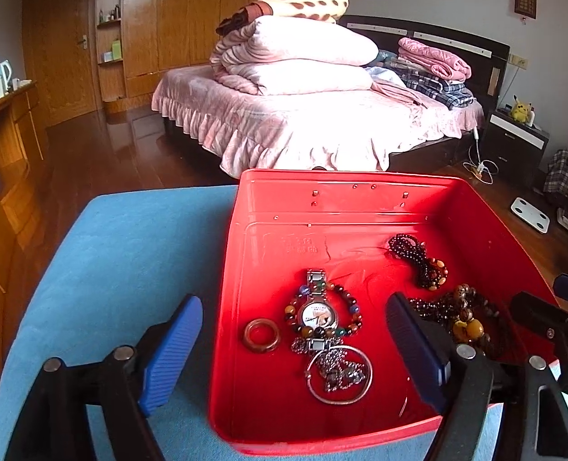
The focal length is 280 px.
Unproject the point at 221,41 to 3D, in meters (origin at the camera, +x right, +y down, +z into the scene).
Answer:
(-0.289, -0.847, 1.026)

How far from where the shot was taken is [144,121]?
91.75 inches

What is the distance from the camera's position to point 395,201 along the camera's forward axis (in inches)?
11.40

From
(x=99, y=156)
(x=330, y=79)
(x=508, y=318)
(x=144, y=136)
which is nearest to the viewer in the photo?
(x=508, y=318)

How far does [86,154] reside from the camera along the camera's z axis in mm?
1749

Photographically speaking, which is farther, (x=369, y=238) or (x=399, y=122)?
(x=399, y=122)

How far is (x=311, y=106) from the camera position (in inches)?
35.22

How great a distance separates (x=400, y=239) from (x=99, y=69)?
11.661 ft

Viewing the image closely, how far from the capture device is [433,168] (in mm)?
1514

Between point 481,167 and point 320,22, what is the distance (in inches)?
57.91

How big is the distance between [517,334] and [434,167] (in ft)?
5.220

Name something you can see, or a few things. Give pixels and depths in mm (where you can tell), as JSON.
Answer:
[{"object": "small brown stone ring", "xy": [261, 334]}, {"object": "multicoloured bead bracelet", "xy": [320, 314]}, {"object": "open red metal box", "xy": [248, 274], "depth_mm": 249}]

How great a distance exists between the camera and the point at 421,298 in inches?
9.03

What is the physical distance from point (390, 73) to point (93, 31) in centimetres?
330.3

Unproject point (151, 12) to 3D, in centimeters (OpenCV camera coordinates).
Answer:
(-146.2, -232.2, 205.1)

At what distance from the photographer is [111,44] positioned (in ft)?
7.080

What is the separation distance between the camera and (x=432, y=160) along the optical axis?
1.426m

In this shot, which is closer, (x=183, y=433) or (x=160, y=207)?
(x=183, y=433)
